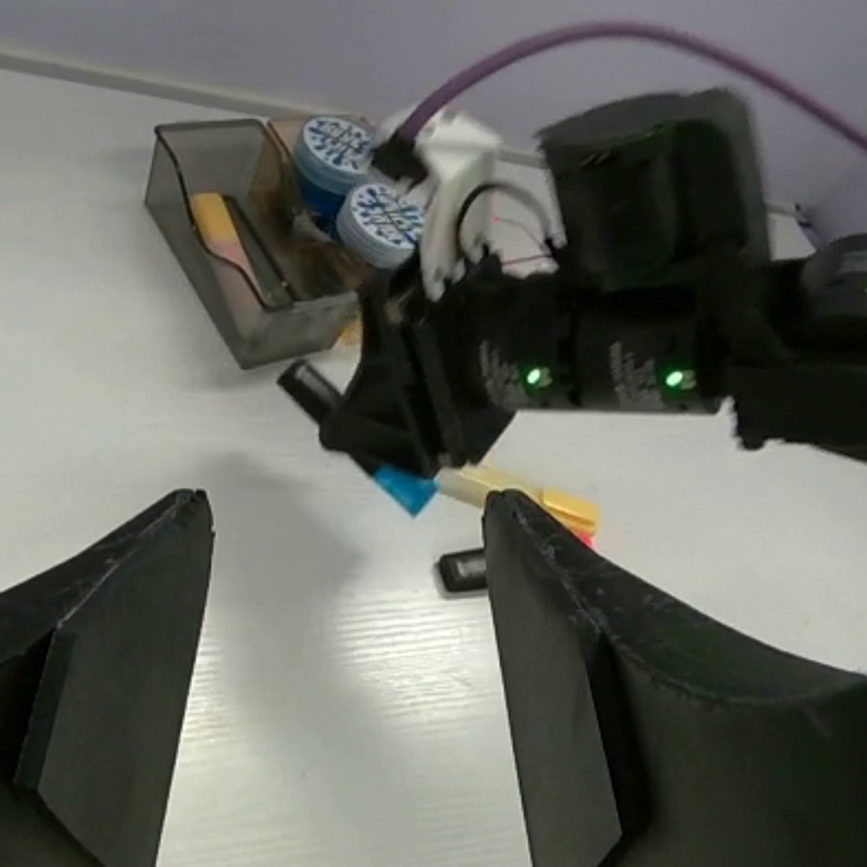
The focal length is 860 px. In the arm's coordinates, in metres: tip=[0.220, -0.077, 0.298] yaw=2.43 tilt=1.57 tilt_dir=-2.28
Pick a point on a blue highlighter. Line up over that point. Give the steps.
Blue highlighter: at (306, 386)
Going straight down, the gripper lands at: (120, 853)
Gap right in the image ≈ 0.051 m
Gap up in the image ≈ 0.222 m
Image right, in the arm's axes = (cos(yaw), sin(yaw)) = (cos(2.43), sin(2.43)) = (-0.757, 0.653)
Image up, in the arm's axes = (-sin(yaw), cos(yaw)) = (-0.653, -0.757)
Move = gap right × image right + gap up × image up = 0.051 × (-0.757, 0.653) + 0.222 × (-0.653, -0.757) = (-0.184, -0.135) m
Goal = tip + move = (0.220, -0.077) + (-0.184, -0.135) = (0.036, -0.212) m
Distance to move = √((-0.184)² + (-0.135)²) = 0.228 m
Lined up already (within 0.02 m)? 0.228 ≥ 0.02, so no
